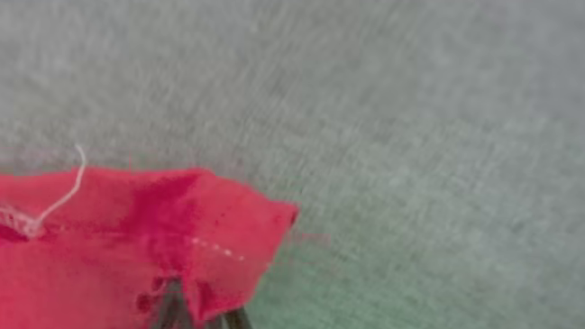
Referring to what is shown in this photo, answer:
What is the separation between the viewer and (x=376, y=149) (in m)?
0.118

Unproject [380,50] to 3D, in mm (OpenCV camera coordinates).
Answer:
(21, -28, 123)

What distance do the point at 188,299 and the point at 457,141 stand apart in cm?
7.8

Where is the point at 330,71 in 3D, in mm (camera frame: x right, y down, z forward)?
(9, -23, 118)

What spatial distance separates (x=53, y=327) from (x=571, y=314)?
127mm

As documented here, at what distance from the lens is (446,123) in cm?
12.4

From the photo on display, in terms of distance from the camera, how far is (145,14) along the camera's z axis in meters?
0.109

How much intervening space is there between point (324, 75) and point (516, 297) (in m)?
0.072

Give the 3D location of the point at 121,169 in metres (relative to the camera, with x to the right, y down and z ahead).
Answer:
(-0.040, 0.001, 0.100)

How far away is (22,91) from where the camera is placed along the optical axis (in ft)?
0.321

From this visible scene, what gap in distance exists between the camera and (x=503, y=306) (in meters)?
0.120

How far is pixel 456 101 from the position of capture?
0.126 meters

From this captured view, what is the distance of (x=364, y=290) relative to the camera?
0.111 m

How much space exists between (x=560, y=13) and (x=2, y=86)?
0.147 m

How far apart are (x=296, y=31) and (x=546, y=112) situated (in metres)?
0.068

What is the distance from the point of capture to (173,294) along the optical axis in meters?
0.091

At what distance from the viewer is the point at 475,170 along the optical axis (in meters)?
0.124

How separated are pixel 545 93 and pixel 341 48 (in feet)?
0.181
